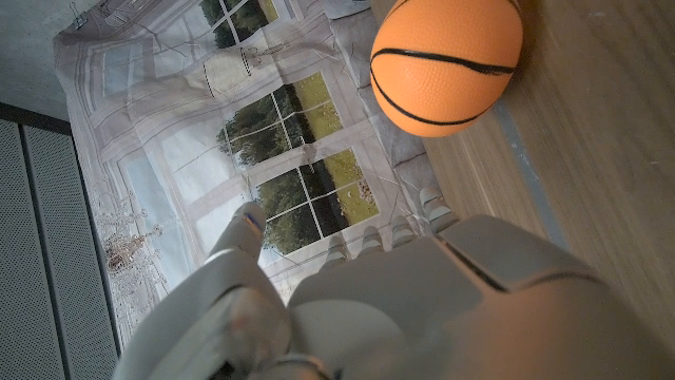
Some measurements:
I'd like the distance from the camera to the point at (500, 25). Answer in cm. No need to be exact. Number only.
16
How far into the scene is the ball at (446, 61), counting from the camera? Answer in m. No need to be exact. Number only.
0.16
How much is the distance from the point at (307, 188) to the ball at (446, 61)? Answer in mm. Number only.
354
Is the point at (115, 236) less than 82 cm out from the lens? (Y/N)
Y
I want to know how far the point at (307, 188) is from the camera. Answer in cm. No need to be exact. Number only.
48
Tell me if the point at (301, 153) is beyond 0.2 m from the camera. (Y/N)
Y
